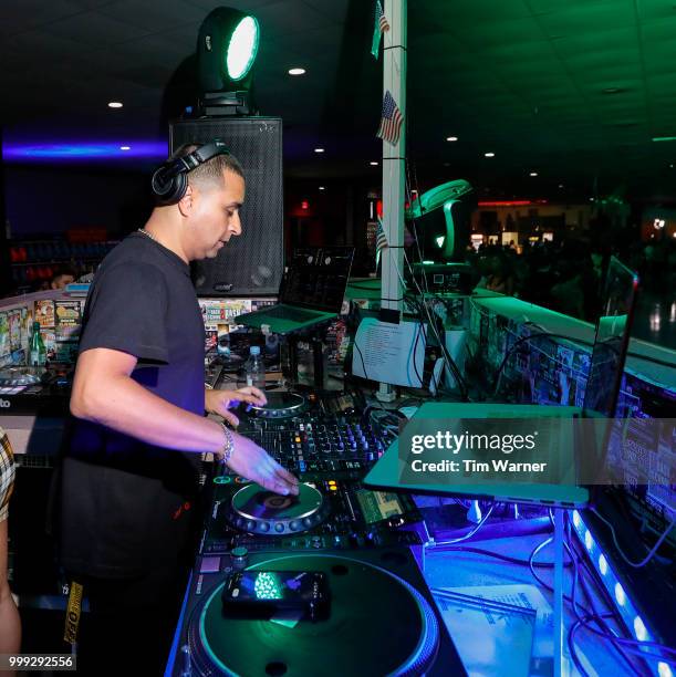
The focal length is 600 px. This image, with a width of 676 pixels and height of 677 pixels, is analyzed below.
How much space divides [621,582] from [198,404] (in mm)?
883

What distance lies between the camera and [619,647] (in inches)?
36.7

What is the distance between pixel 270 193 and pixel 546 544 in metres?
1.71

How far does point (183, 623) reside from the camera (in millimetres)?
811

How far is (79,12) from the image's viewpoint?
3.94 metres

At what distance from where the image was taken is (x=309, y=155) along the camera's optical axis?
10680 mm

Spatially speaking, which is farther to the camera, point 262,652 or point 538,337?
point 538,337

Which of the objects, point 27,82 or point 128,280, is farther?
point 27,82

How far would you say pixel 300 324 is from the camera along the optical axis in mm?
2047

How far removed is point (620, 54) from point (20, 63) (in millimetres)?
5011

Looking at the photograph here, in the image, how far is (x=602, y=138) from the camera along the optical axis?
900cm

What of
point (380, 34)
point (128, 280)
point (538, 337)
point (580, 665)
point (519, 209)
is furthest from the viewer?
point (519, 209)

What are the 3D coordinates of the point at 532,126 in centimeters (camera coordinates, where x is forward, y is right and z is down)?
(797, 260, -283)

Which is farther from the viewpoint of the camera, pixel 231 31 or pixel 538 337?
pixel 231 31

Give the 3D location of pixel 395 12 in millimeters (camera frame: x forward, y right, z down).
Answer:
(2006, 193, -1094)

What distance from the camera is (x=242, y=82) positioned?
247 cm

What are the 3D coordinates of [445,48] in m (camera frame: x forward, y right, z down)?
(4.61, 0.83, -2.24)

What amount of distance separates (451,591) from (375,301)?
5.34ft

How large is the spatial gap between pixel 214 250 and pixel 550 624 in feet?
3.32

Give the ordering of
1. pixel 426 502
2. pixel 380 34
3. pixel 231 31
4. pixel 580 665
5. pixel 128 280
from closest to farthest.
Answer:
1. pixel 580 665
2. pixel 128 280
3. pixel 426 502
4. pixel 380 34
5. pixel 231 31

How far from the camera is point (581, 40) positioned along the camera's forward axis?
4.50 metres

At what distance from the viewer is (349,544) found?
39.5 inches

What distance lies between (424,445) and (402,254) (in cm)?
128
